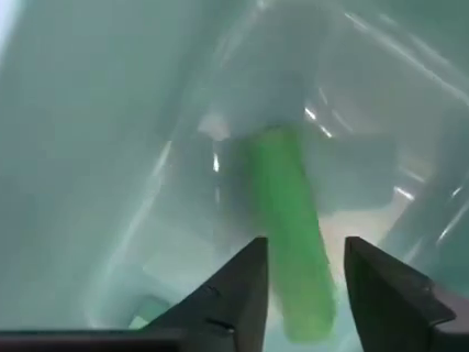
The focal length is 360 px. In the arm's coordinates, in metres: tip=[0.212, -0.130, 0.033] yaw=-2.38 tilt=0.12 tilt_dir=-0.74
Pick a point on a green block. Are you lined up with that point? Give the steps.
Green block: pixel (289, 248)
Spot straight below the gripper: (309, 224)
Offset right in the picture ≈ -0.008 m
Offset up in the picture ≈ -0.009 m
Picture right, in the arm's axes = (cos(yaw), sin(yaw)) = (cos(-2.38), sin(-2.38)) = (-0.724, -0.690)
Picture up, in the arm's axes = (-sin(yaw), cos(yaw)) = (0.690, -0.724)
Move = offset right · picture right + offset up · picture up = -0.008 · (-0.724, -0.690) + (-0.009) · (0.690, -0.724) = (0.000, 0.012) m
New position = tip + move = (0.212, -0.130) + (0.000, 0.012) = (0.212, -0.118) m
Distance to move = √(0.000² + 0.012²) = 0.012 m
Lined up (within 0.02 m)? 0.012 < 0.02, so yes
